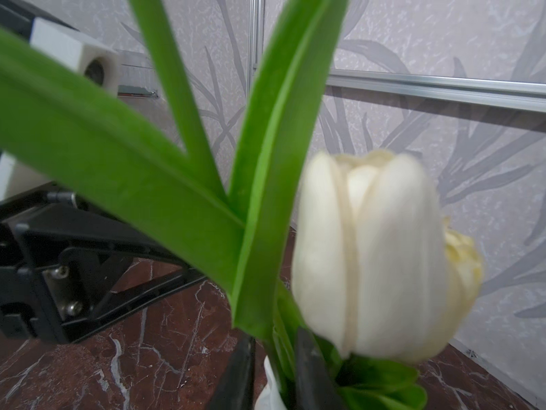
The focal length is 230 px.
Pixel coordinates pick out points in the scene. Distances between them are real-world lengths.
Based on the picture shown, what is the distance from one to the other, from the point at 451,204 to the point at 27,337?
53.8 cm

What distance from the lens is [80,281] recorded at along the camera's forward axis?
4.37 inches

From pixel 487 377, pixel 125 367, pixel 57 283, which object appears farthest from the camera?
pixel 487 377

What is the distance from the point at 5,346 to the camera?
1.164 ft

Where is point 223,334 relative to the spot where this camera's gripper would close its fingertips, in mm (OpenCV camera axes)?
(-86, 160, 306)

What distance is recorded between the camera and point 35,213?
0.327 feet

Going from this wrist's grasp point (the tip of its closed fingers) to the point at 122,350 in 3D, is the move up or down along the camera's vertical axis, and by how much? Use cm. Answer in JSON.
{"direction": "down", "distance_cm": 16.6}

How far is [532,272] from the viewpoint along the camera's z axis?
351 mm

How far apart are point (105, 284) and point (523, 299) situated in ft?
1.82

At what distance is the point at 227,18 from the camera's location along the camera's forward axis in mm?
625

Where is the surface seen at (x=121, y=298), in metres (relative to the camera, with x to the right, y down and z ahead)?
(-0.081, 0.047, 0.122)

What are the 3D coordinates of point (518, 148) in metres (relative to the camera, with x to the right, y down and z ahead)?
(0.357, -0.077, 0.335)

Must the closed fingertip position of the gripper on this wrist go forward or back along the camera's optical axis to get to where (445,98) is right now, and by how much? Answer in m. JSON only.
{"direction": "forward", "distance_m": 0.260}

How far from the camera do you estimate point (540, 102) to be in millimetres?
285

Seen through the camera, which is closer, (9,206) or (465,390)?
(9,206)

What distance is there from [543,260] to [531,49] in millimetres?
277

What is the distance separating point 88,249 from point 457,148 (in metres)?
0.50

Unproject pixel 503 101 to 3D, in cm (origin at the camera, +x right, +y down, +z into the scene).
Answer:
(30.7, -12.8, 30.8)

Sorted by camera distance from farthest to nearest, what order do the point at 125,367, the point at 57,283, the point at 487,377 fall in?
1. the point at 487,377
2. the point at 125,367
3. the point at 57,283

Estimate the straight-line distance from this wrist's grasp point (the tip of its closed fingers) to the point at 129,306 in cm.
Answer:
7.8

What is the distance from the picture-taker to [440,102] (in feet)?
1.29

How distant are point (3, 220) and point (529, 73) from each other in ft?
1.78

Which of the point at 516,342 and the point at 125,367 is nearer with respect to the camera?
the point at 125,367

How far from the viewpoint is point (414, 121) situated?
0.43 meters

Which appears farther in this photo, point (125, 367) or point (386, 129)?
point (386, 129)

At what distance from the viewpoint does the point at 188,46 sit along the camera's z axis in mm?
596

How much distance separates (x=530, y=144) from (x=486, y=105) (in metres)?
0.08
